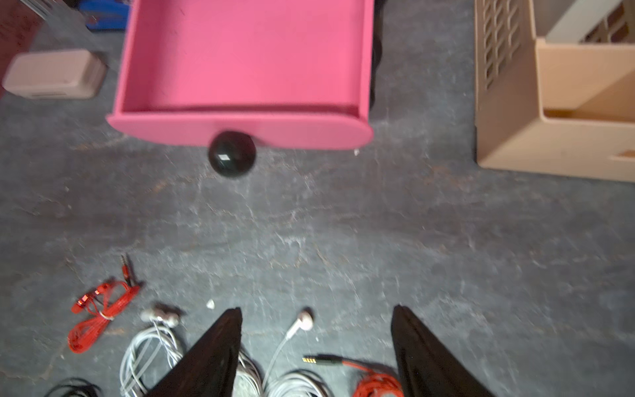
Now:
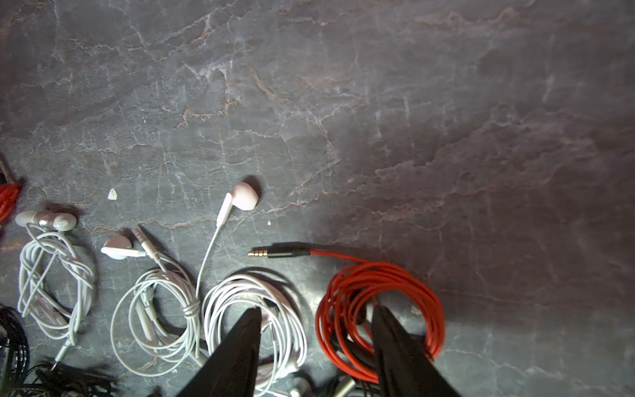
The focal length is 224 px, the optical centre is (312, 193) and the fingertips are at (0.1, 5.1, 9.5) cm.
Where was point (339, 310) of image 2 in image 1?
out of view
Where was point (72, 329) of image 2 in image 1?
out of view
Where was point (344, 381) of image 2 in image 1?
out of view
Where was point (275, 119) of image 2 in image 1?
[327, 275]
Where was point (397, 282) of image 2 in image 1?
[393, 389]
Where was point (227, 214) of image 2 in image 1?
[294, 332]
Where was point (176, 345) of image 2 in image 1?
out of view
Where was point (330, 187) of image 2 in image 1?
[355, 321]
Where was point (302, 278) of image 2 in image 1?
[335, 380]
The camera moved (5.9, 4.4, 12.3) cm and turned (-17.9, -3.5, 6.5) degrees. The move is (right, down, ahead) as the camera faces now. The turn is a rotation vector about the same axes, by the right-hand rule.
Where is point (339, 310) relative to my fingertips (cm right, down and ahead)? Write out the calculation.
Same point in image 1: out of view, so can't triangulate
Depth by eye ≈ 11.8 cm
Right of the camera ≈ 1.4 cm
Down from the camera ≈ 5.7 cm
From the fingertips = (right, down, depth) − fingertips = (1.4, 5.7, 11.8) − (0.1, 5.1, 9.5) = (1.3, 0.6, 2.3) cm
Would the fingertips close on that exact spot? no
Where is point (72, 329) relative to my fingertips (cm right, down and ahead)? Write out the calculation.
Same point in image 1: out of view, so can't triangulate
Depth by eye ≈ 16.4 cm
Right of the camera ≈ -17.7 cm
Down from the camera ≈ 9.3 cm
From the fingertips = (right, down, depth) − fingertips = (-17.7, 9.3, 16.4) − (0.1, 5.1, 9.5) = (-17.8, 4.2, 6.9) cm
Would the fingertips close on that exact spot? no
